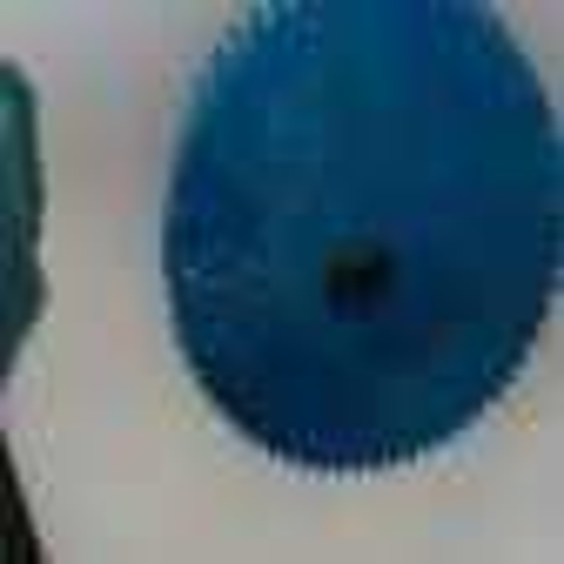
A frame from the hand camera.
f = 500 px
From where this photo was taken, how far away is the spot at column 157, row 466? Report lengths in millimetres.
365 mm
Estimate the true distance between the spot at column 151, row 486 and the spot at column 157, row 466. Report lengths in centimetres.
2.2 cm
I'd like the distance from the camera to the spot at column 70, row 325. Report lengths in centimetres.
33.9 cm
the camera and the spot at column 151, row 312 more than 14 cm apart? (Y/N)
Y
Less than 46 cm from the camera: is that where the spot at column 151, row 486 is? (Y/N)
Y
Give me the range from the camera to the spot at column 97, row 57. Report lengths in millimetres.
277 mm
